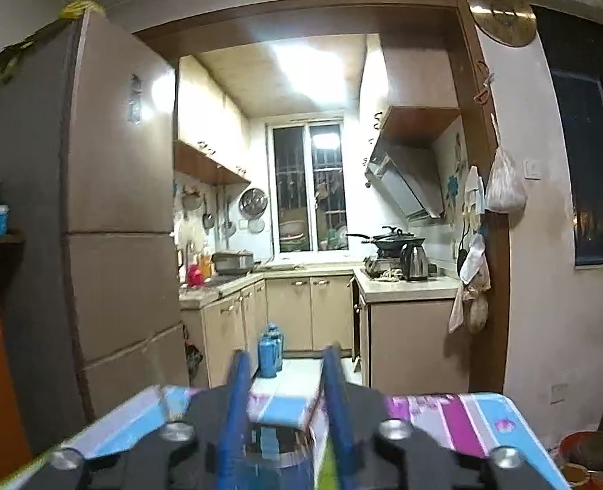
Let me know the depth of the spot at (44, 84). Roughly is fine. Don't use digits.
Three feet.
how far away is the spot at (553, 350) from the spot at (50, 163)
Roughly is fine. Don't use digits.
Seven feet.
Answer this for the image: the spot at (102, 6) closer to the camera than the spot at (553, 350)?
No.
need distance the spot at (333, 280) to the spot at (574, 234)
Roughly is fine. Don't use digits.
Seven feet.
